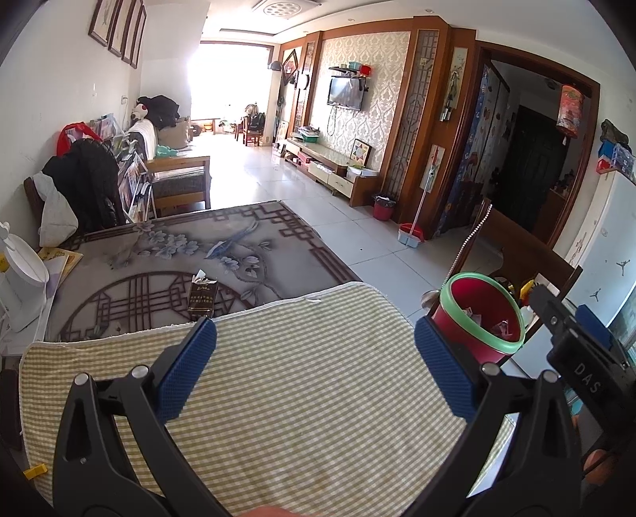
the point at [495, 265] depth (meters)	2.2
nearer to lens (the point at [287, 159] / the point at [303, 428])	point at [303, 428]
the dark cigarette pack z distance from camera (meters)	0.4
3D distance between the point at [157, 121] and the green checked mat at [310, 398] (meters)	3.3
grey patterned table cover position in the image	[239, 255]
